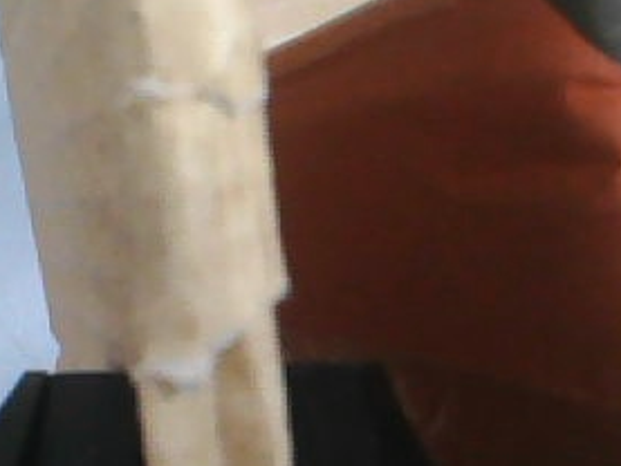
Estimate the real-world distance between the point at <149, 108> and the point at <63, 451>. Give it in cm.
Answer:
~3.1cm
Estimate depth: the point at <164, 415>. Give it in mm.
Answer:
~90mm
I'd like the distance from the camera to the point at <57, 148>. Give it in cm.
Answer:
~12.9cm
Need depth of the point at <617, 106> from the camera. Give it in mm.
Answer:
~161mm
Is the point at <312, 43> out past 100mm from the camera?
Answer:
Yep
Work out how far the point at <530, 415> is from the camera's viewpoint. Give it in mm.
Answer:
~200mm
